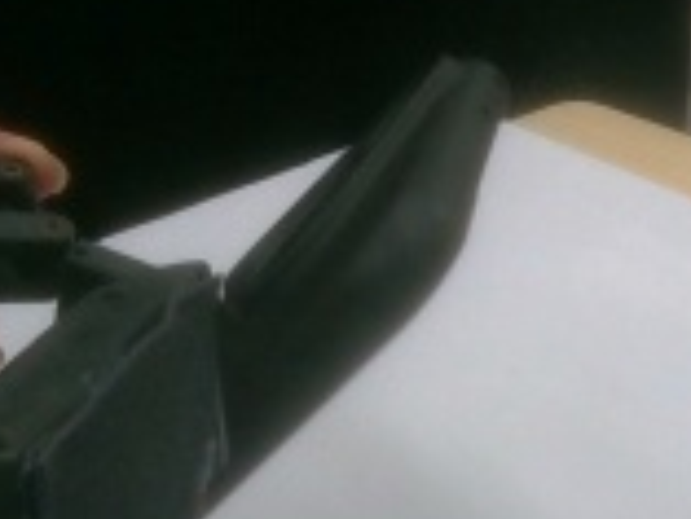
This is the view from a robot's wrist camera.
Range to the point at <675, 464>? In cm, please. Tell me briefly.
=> Seen from the camera, the point at <675, 464> lies at a depth of 32.5 centimeters.
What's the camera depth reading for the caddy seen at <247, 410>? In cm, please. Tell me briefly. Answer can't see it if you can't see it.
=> can't see it
